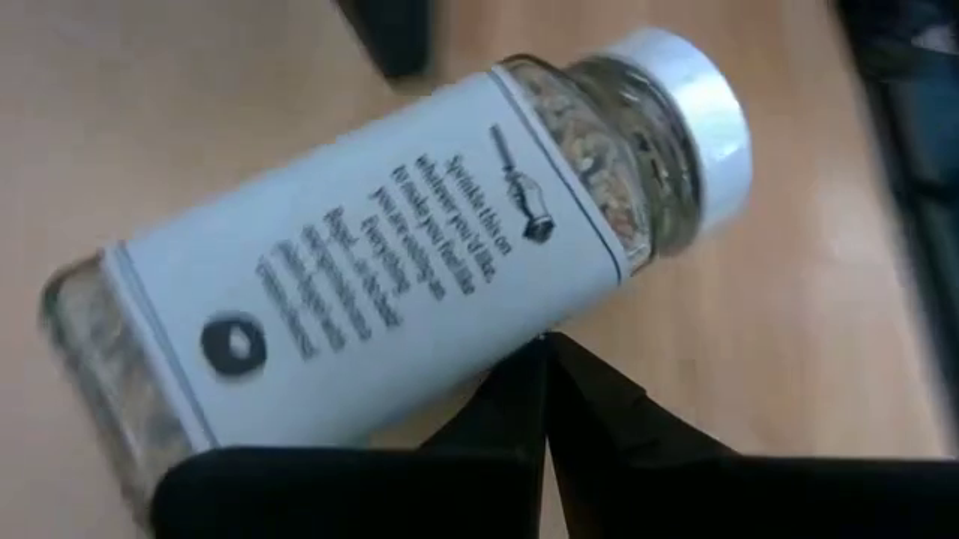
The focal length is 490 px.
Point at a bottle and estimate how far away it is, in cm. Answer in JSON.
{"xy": [291, 313], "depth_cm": 6.9}
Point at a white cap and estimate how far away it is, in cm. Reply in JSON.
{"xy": [654, 50], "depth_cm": 8.9}
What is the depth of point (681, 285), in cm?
12.1
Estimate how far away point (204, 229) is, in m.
0.072
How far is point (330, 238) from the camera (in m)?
0.072
